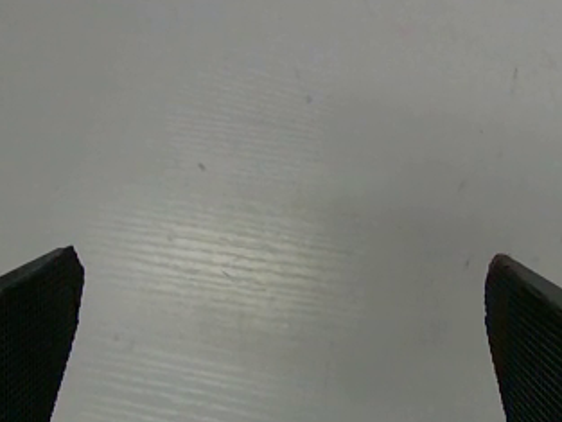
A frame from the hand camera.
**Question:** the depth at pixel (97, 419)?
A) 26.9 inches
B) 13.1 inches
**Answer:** B)

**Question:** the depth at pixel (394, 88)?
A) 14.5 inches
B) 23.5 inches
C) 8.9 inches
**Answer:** A)

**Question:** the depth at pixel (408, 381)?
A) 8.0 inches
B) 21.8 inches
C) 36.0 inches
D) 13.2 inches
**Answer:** D)

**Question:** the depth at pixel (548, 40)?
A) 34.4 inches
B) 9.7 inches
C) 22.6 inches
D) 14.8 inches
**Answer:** D)

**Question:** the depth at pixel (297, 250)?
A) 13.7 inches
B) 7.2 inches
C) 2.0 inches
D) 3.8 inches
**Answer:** A)

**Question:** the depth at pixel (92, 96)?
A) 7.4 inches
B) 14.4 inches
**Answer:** B)

